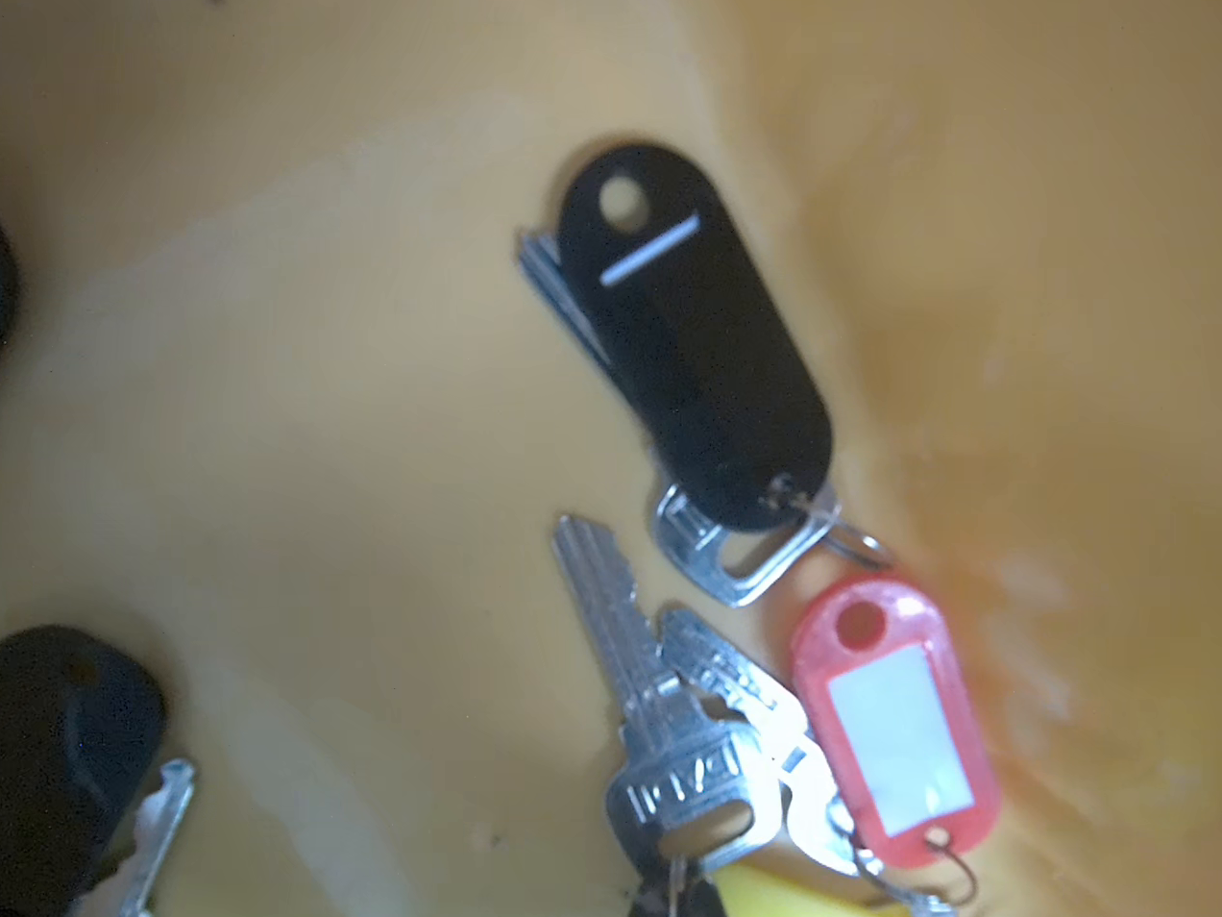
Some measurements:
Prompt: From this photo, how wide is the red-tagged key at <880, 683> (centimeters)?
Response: Best guess: 2.2 centimeters.

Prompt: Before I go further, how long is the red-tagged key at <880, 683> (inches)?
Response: Maybe 1.5 inches.

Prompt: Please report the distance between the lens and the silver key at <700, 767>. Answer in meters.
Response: It's about 0.094 meters away.

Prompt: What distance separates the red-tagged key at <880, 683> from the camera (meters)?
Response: The depth is 0.091 meters.

